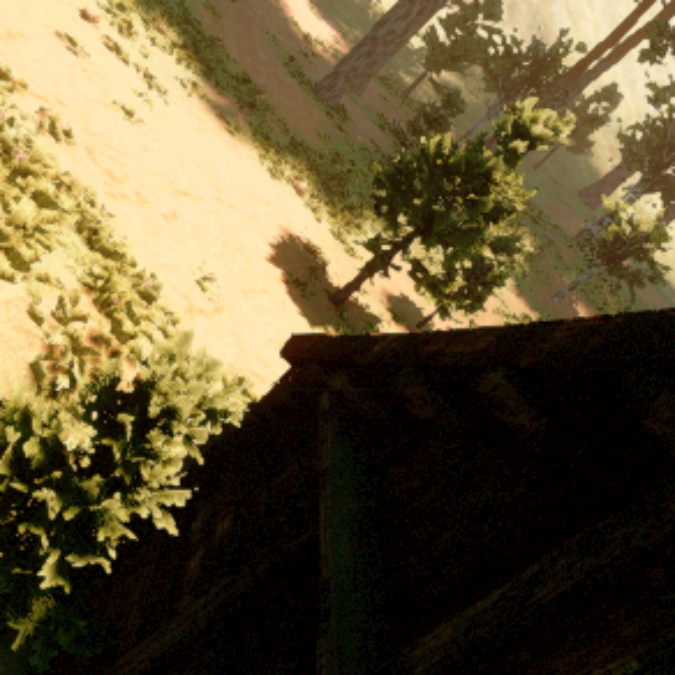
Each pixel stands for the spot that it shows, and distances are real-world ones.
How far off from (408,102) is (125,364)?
1149 inches

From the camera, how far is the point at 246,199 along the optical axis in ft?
54.7

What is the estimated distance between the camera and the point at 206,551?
616 centimetres

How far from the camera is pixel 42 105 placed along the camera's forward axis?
36.6 feet

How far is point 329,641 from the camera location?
13.6 ft

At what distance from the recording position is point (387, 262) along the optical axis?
1573 centimetres

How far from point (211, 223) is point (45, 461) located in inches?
342

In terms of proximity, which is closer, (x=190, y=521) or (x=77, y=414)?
(x=190, y=521)

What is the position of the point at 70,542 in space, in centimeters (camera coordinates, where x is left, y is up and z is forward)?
(182, -136, 514)

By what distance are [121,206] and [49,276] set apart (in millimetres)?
2827

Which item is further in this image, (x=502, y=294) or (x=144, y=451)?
(x=502, y=294)

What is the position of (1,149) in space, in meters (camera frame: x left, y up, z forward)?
(4.36, 2.47, 9.29)

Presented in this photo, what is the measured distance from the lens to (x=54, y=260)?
8.79 m

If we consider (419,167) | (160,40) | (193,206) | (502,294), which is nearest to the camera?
(193,206)

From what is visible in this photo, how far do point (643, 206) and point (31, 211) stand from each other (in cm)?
5161

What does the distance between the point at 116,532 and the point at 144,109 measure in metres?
11.5

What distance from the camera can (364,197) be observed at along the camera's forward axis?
80.9 ft

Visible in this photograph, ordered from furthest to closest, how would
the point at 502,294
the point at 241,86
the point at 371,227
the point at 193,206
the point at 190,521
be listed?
the point at 502,294 → the point at 371,227 → the point at 241,86 → the point at 193,206 → the point at 190,521

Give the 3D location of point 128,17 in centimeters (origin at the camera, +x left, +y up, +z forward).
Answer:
(513, 787, 1729)

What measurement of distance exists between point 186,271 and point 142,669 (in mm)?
6901

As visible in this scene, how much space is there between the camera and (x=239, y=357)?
11.6 metres

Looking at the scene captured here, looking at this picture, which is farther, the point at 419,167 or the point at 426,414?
the point at 419,167

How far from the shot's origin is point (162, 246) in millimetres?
11366
